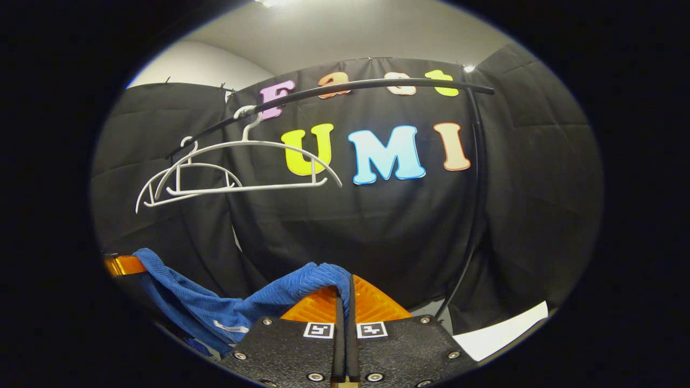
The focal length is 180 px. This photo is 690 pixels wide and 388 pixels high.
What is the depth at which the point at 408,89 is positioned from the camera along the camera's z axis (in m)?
0.771

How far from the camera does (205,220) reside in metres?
0.937

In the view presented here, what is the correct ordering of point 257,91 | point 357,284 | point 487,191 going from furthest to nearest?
1. point 257,91
2. point 487,191
3. point 357,284

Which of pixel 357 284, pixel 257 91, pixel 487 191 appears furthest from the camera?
pixel 257 91

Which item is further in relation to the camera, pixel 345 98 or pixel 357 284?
pixel 345 98

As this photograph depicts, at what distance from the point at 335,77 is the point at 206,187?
50.35 inches

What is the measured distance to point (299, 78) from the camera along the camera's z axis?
0.875 m

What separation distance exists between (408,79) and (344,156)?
69.0 cm

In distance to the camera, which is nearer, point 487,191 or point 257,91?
point 487,191

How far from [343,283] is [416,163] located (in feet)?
2.640

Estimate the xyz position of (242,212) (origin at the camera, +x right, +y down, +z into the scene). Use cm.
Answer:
(-70.7, 11.1, 102.3)

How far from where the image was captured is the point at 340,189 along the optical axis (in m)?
0.873

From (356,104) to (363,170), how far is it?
0.433 meters

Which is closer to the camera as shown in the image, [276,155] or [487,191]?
[487,191]

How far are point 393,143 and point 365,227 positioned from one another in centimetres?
50.8

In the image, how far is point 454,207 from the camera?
79.6 cm

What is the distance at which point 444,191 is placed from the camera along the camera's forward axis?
0.778 meters

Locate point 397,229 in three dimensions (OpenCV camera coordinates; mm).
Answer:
(255, 177, 826)

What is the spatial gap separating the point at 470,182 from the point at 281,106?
125.9 centimetres

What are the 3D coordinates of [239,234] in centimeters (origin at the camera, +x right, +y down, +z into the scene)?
(-78.0, 29.7, 106.1)

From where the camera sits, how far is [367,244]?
33.84 inches

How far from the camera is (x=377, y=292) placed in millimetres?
106

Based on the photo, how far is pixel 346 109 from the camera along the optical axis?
85.3 centimetres
